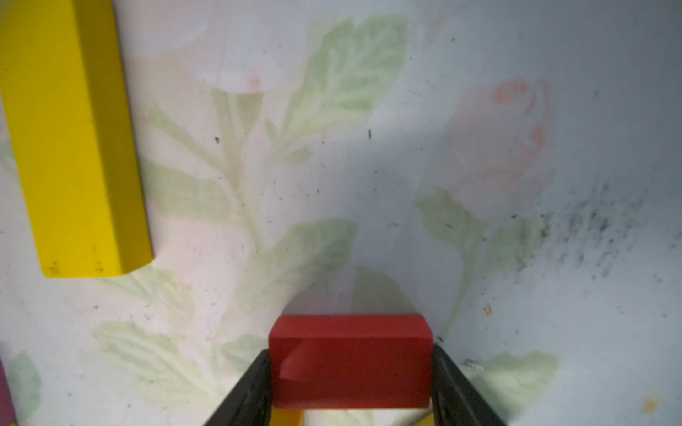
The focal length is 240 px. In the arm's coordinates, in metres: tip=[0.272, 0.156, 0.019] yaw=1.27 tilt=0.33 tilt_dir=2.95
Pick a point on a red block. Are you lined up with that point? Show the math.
Red block: pixel (350, 372)
Where the gripper would land: (343, 355)
Error right in the image ≈ 0.004 m
Error up in the image ≈ 0.002 m
Image right, in the arm's axes = (cos(yaw), sin(yaw)) = (cos(1.27), sin(1.27)) = (0.296, 0.955)
Image up, in the arm's axes = (-sin(yaw), cos(yaw)) = (-0.955, 0.296)
Move = error right × image right + error up × image up = 0.004 × (0.296, 0.955) + 0.002 × (-0.955, 0.296) = (-0.001, 0.004) m
New position = tip + move = (0.272, 0.156) + (-0.001, 0.004) = (0.271, 0.160) m
Length of the move = √((-0.001)² + 0.004²) = 0.004 m
Lined up (within 0.02 m)? 0.004 < 0.02, so yes
